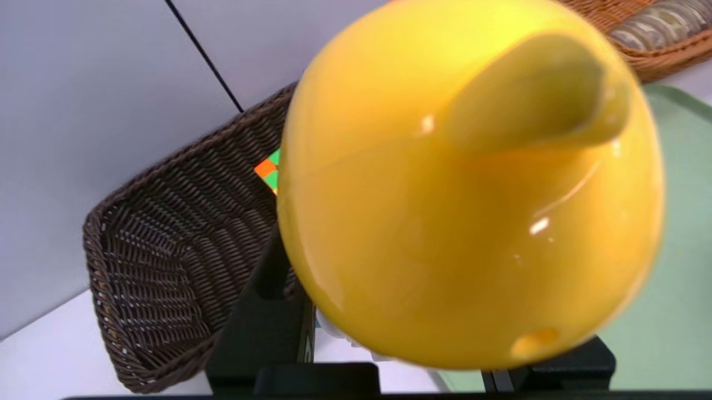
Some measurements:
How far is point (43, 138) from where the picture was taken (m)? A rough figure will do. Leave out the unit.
0.29
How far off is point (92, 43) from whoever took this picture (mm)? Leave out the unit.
259
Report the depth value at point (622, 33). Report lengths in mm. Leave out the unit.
378
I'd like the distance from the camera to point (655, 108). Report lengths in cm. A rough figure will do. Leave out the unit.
38
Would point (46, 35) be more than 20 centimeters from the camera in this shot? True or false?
true
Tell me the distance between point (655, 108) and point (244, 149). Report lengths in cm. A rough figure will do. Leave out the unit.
44
